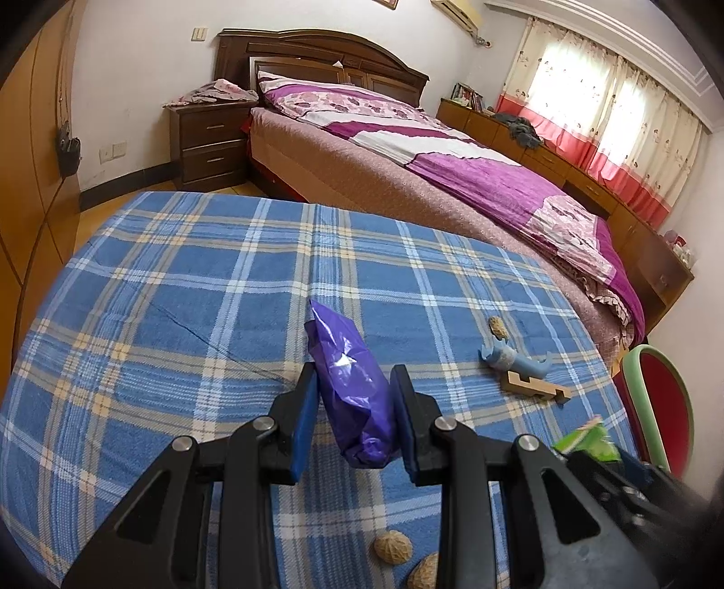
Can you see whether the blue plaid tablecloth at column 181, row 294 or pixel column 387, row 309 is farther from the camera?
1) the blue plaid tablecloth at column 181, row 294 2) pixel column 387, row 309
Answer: 2) pixel column 387, row 309
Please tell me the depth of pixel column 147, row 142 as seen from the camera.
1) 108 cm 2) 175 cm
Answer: 1) 108 cm
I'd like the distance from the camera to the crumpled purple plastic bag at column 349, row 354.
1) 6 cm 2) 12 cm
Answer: 2) 12 cm
